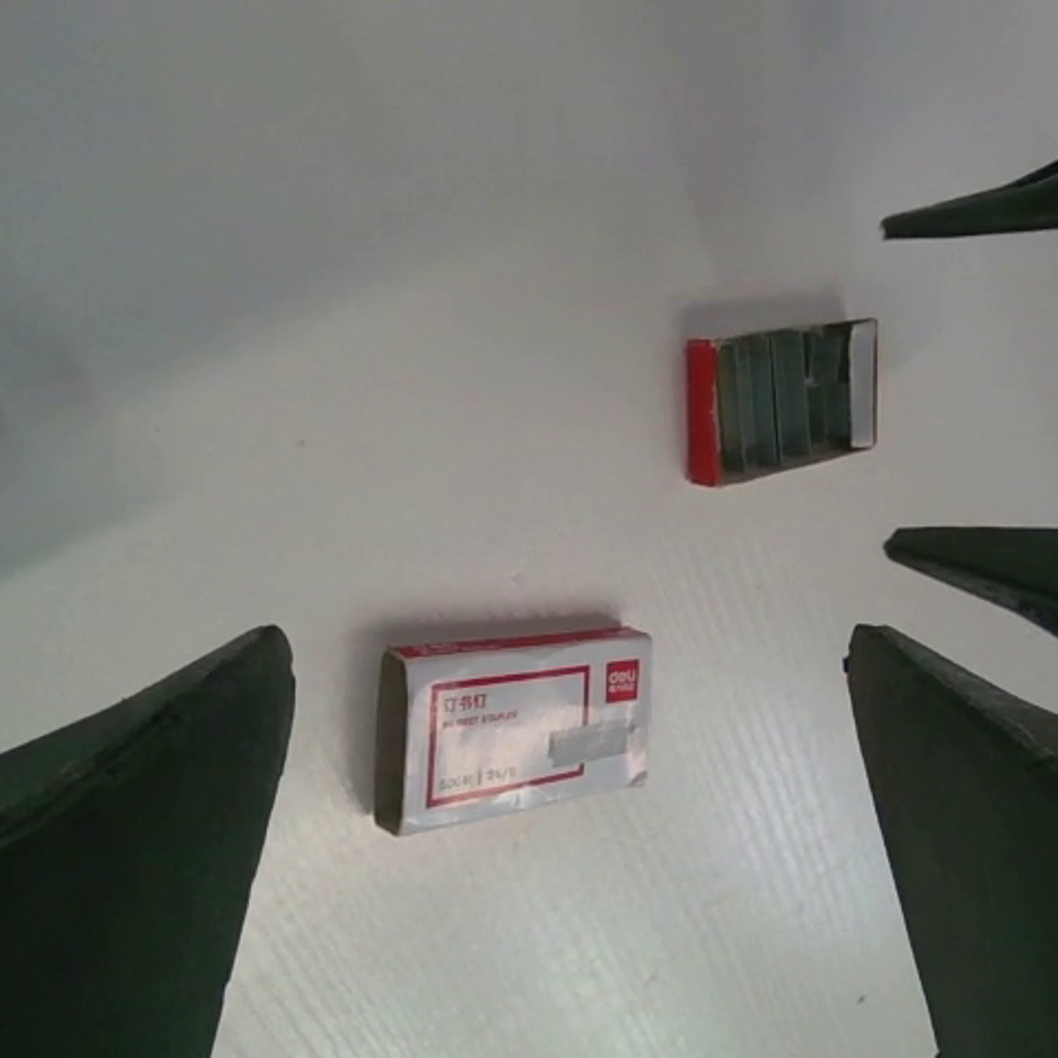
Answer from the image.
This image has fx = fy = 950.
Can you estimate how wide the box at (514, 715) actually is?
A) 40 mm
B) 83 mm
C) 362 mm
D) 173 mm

A

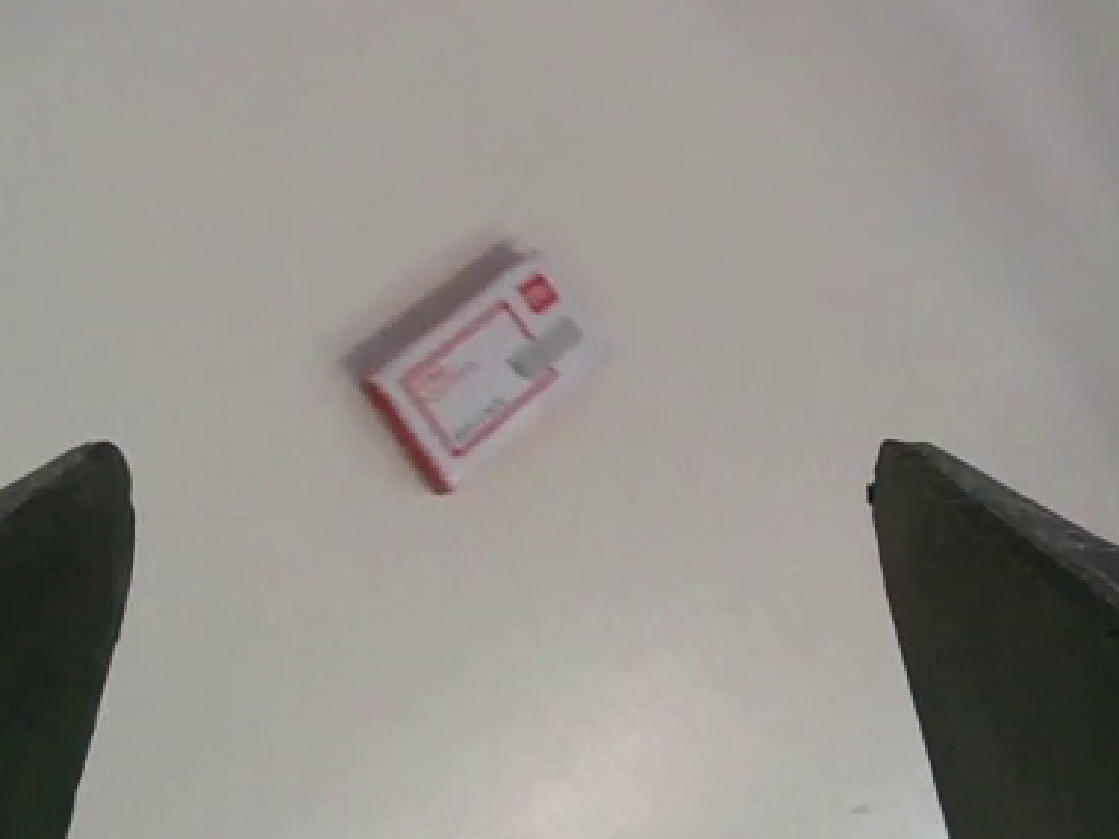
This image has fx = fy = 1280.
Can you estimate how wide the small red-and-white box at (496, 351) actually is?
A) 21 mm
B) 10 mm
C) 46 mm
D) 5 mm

C

